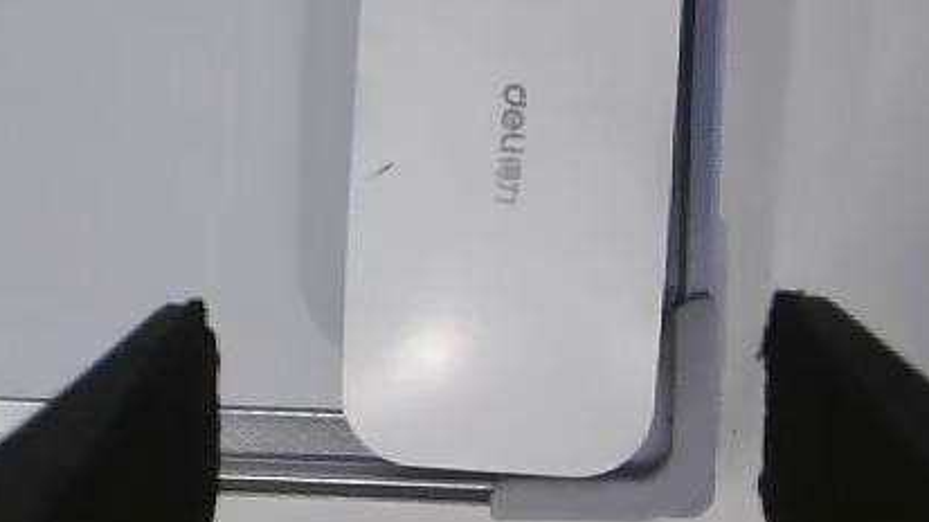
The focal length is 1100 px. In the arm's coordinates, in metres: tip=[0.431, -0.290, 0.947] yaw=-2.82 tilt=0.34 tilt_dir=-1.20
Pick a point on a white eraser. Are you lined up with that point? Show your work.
White eraser: at (511, 136)
Going straight down, the gripper lands at: (485, 231)
Error right in the picture ≈ 0.005 m
Error up in the picture ≈ 0.018 m
Picture right, in the arm's axes = (cos(yaw), sin(yaw)) = (cos(-2.82), sin(-2.82)) = (-0.949, -0.316)
Picture up, in the arm's axes = (-sin(yaw), cos(yaw)) = (0.316, -0.949)
Move = error right · picture right + error up · picture up = 0.005 · (-0.949, -0.316) + 0.018 · (0.316, -0.949) = (0.001, -0.019) m
Goal = tip + move = (0.431, -0.290) + (0.001, -0.019) = (0.432, -0.309) m
Length of the move = √(0.001² + (-0.019)²) = 0.019 m
Lined up (within 0.02 m)? 0.019 < 0.02, so yes
